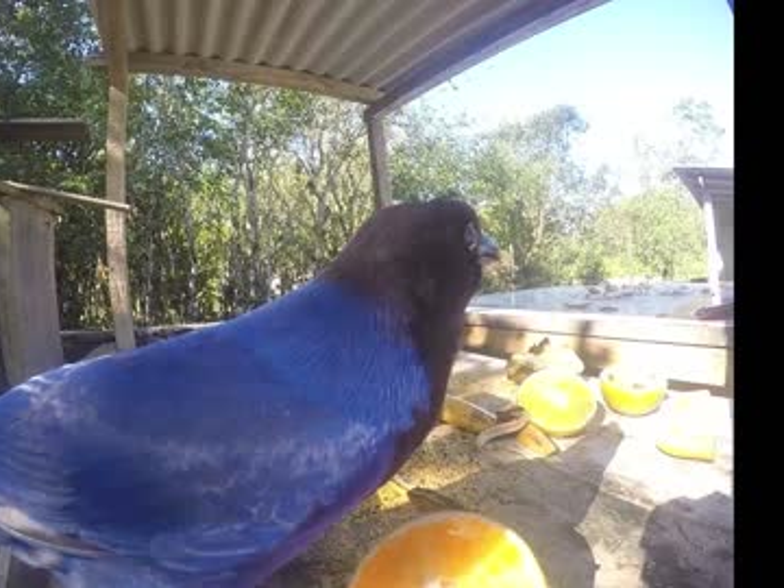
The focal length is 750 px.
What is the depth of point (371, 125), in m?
2.039
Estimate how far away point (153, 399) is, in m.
1.495
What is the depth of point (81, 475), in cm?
144.0
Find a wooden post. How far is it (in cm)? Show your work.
Location: (27, 288)
Edges: (20, 199), (31, 375)
Apparent size = √((31 − 20)² + (375 − 199)²) = 176 px
Actual size ≈ 40.0 cm
Depth = focal length × actual size ÷ apparent size = 750 × 40.0 ÷ 176 = 170.5 cm
